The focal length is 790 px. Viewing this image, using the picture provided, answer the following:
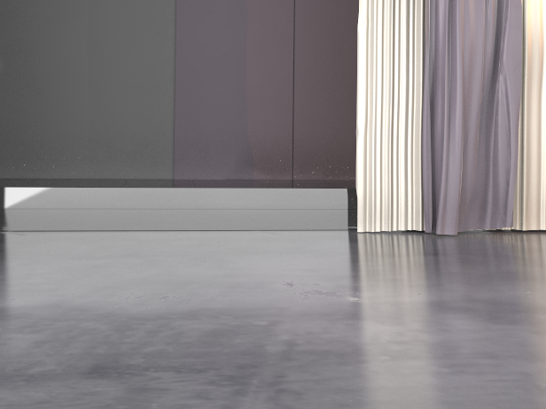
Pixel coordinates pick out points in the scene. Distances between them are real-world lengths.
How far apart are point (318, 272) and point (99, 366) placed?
5.86 feet

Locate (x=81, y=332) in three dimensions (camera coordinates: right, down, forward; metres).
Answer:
(-0.65, 0.43, 2.71)

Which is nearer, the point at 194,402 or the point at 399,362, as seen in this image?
the point at 194,402

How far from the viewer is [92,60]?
6348 millimetres

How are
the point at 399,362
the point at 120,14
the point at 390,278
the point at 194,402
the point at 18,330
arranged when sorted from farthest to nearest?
the point at 120,14, the point at 390,278, the point at 18,330, the point at 399,362, the point at 194,402

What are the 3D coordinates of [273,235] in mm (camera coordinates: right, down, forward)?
(2, 203, 5371)

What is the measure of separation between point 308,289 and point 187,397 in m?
1.49

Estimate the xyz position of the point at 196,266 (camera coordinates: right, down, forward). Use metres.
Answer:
(-0.39, 0.31, 4.08)

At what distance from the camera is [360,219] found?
5560 mm

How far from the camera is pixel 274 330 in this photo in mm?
2780

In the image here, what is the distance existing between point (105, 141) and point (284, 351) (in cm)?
426

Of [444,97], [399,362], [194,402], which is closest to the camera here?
[194,402]

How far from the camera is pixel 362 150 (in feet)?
18.1

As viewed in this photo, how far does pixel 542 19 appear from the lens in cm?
563

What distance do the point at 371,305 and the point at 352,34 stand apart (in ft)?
12.7

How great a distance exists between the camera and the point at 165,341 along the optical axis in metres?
2.62

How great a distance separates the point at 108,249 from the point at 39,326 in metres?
1.84

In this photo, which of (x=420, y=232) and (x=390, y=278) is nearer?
(x=390, y=278)

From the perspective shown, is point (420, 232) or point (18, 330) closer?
point (18, 330)

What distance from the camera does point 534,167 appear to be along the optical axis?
18.7ft

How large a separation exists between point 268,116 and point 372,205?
147 centimetres

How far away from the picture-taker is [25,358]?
94.6 inches

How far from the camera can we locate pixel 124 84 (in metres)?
6.40
